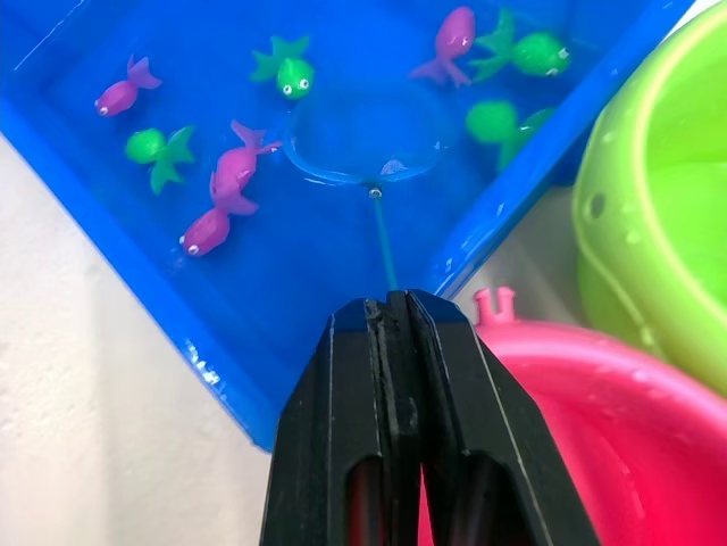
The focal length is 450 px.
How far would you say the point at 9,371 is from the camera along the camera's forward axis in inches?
8.87

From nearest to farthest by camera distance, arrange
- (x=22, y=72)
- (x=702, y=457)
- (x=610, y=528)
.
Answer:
(x=702, y=457) < (x=610, y=528) < (x=22, y=72)

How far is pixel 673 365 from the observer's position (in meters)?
0.108

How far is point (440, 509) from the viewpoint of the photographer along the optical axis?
2.48 inches

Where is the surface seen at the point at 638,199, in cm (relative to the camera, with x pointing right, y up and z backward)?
(6.7, 1.7, -10.7)

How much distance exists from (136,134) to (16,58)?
0.081 m

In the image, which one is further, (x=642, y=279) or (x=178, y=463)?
(x=178, y=463)

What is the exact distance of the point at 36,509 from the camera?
7.85 inches

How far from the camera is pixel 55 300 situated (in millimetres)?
229

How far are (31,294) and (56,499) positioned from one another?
0.105m

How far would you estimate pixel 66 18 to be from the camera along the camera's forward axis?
23.0cm

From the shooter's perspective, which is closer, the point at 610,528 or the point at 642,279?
the point at 642,279

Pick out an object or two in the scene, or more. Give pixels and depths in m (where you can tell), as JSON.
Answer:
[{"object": "net", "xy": [364, 137]}, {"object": "toy fish", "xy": [234, 170], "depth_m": 0.198}]

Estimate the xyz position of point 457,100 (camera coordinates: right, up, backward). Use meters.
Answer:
(0.041, 0.074, -0.195)

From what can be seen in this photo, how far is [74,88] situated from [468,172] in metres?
0.219

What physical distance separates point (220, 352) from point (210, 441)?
0.270 ft

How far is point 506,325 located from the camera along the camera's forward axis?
0.115m

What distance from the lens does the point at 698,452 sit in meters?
0.108
